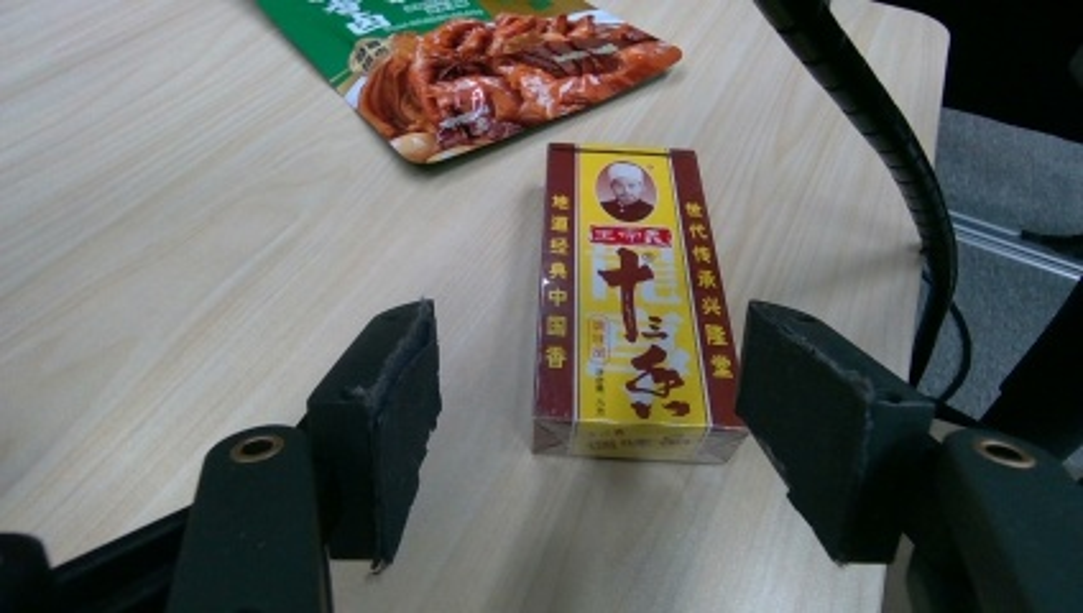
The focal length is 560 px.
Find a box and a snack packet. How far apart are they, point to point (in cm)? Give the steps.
Box: pixel (637, 305), depth ≈ 17.0 cm
Snack packet: pixel (494, 57), depth ≈ 27.8 cm
Gap across the image ≈ 13.6 cm
Depth gap = 27.8 − 17.0 = 10.8 cm
Total distance = √(gap across the image² + depth gap²) = √(13.6² + 10.8²) = 17.4 cm
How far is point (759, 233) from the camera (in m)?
0.225
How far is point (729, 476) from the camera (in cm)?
16.4
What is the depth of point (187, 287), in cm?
19.8
